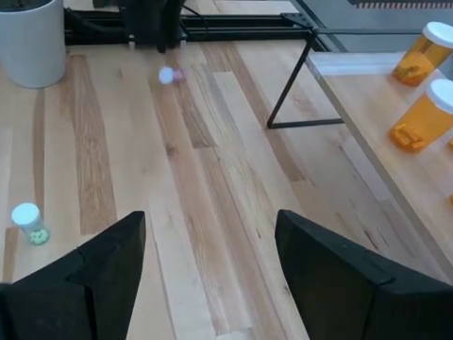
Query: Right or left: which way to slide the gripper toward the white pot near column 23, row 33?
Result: left
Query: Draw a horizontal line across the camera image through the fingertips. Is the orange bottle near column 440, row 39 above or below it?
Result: above
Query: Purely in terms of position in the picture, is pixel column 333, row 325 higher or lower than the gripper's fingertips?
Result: lower
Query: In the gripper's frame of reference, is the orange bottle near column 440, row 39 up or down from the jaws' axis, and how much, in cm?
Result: up by 7.6
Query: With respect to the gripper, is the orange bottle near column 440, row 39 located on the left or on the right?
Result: right
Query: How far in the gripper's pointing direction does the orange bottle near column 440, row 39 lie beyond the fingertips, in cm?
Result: 29.1
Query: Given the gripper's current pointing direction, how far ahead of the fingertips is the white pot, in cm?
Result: 36.7
